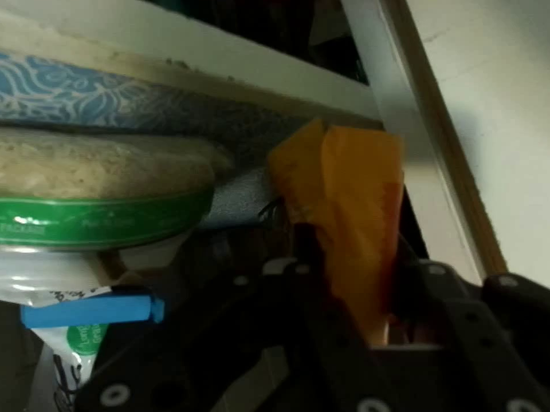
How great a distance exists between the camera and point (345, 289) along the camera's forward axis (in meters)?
0.14

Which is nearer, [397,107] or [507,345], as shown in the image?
[507,345]

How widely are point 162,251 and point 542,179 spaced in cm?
16.7

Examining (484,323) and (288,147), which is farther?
(288,147)

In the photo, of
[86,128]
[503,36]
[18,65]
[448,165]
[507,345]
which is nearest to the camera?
[507,345]

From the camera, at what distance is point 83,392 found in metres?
0.08

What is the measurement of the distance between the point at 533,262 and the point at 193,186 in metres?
0.16

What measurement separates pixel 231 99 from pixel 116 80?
1.88 inches

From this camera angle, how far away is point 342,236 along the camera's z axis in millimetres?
143

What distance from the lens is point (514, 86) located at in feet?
0.63

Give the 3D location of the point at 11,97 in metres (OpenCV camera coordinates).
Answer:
(-0.078, -0.032, 0.122)

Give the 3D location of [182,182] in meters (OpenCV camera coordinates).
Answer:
(-0.037, -0.009, 0.169)

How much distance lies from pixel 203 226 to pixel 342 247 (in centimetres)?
26.3

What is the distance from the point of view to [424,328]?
0.12 metres

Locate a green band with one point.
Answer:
(62, 222)

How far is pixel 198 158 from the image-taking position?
0.18m

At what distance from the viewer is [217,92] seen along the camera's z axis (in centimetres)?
15.6

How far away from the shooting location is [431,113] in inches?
8.69
